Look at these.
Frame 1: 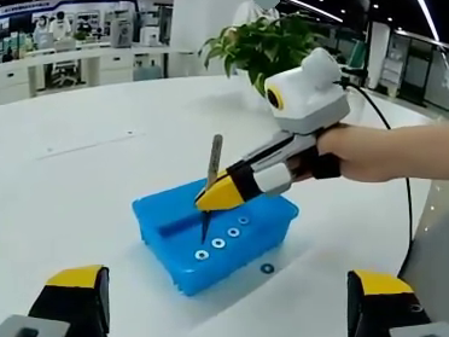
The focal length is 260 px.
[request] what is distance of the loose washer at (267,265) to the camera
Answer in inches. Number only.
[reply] 11.4
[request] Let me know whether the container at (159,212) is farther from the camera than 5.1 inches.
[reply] yes
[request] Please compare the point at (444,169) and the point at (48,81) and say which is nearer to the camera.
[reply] point at (444,169)
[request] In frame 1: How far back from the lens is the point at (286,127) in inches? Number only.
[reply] 10.6
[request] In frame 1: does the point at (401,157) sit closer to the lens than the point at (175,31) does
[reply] yes
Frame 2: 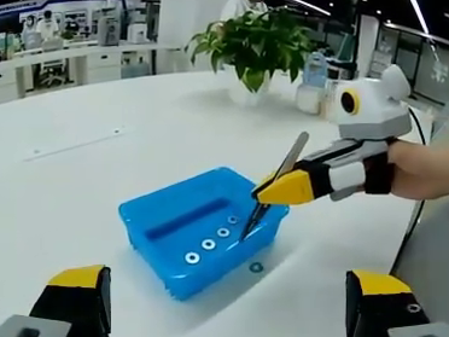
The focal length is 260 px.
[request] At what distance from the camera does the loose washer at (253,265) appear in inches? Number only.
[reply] 11.2
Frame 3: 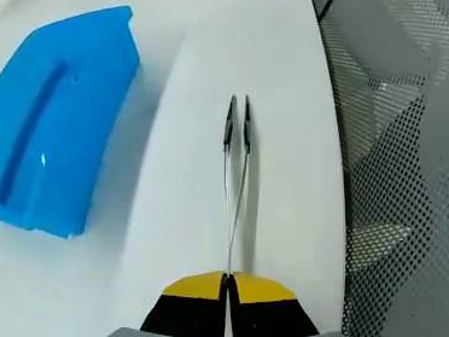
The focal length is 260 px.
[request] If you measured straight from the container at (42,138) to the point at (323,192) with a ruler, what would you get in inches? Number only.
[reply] 8.5
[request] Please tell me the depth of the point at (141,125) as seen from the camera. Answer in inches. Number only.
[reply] 6.8
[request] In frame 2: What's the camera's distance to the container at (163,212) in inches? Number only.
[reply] 12.4
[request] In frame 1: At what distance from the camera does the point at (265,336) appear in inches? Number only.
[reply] 8.1
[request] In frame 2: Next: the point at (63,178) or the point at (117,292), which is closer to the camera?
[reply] point at (117,292)
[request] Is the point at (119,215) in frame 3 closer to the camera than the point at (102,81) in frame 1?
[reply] yes
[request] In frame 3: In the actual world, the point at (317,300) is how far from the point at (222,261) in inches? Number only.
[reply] 2.2
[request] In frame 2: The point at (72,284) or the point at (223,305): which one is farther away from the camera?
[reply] point at (223,305)
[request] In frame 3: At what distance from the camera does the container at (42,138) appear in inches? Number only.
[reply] 6.8
